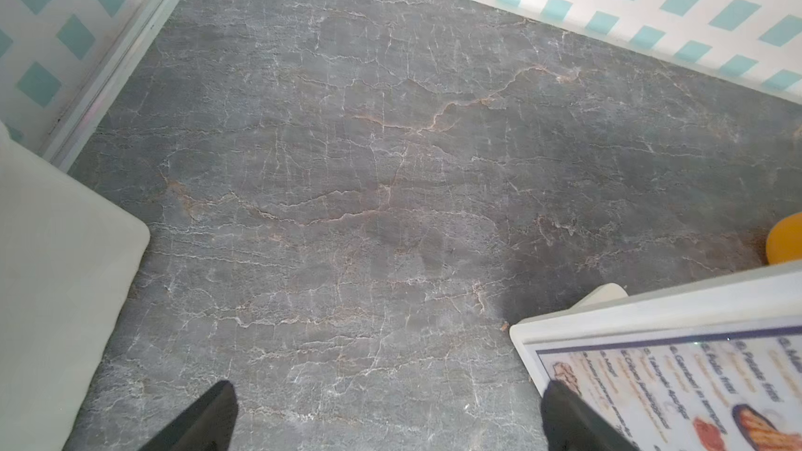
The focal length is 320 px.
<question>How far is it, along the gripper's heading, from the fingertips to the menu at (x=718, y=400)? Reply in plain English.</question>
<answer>In the pointing direction, the distance still to close between the jaws and the menu at (x=718, y=400) is 0.024 meters.</answer>
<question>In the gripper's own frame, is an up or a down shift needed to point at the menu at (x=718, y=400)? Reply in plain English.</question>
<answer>In the gripper's own frame, pointing straight at the menu at (x=718, y=400) requires the gripper to move down.</answer>
